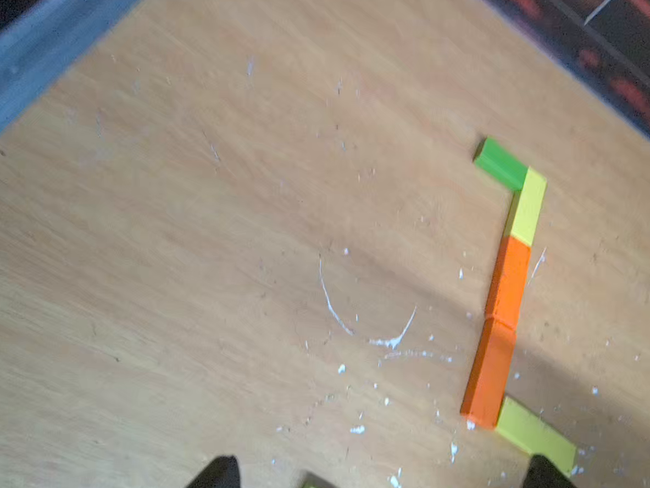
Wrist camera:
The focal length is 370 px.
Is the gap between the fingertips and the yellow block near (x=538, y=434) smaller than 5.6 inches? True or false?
False
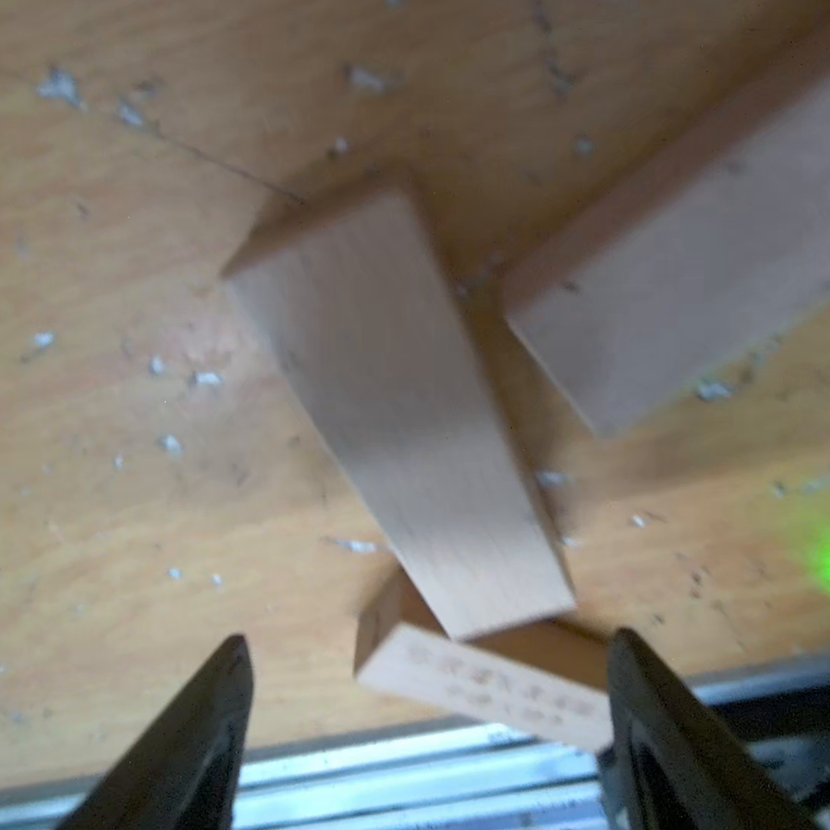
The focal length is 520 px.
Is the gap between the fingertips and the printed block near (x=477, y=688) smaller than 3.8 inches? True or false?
True
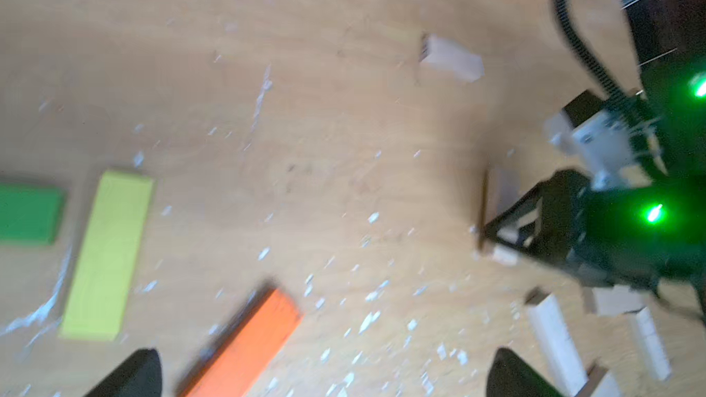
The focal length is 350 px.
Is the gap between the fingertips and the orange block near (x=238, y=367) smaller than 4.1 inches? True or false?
False
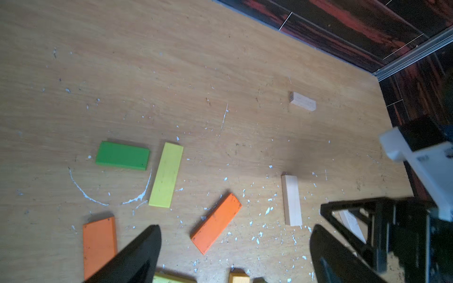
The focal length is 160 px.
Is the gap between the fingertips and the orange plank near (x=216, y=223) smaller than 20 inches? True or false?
True
